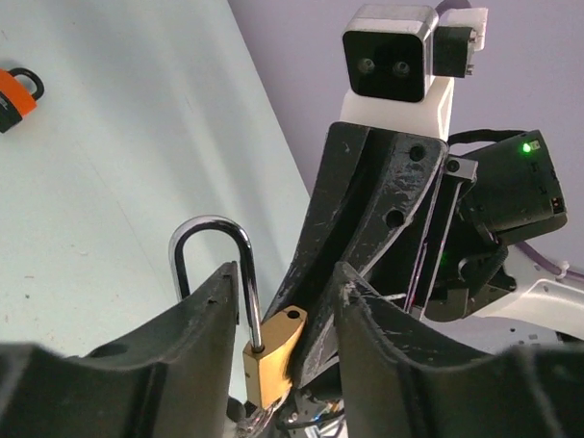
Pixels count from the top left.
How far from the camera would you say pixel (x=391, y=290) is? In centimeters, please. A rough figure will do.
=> Around 21 cm.
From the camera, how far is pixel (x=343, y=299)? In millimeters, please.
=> Around 108 mm.
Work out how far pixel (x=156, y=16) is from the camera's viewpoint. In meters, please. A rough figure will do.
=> Around 0.59 m.
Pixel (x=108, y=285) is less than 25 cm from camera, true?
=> No.
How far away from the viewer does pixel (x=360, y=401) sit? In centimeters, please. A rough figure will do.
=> Around 9 cm.
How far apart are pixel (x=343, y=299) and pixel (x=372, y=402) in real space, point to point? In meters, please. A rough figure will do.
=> Around 0.04 m.
